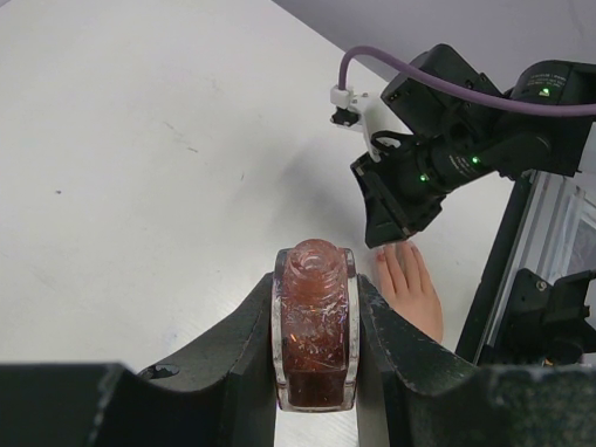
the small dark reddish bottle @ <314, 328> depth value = 4.3 in
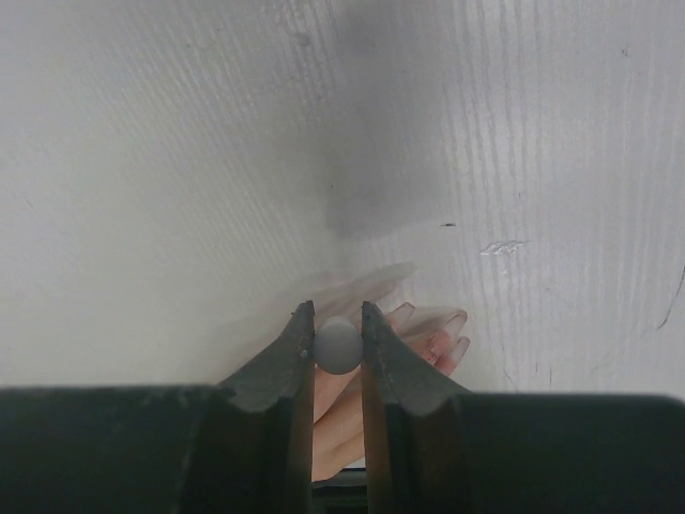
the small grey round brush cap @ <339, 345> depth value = 4.9 in
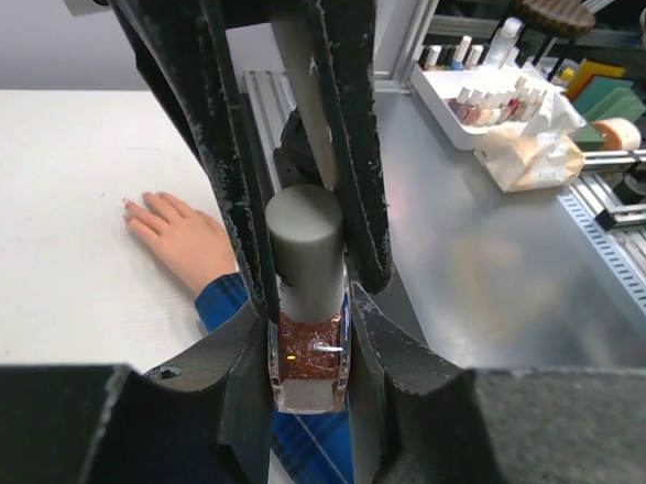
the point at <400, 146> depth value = 28.0 in
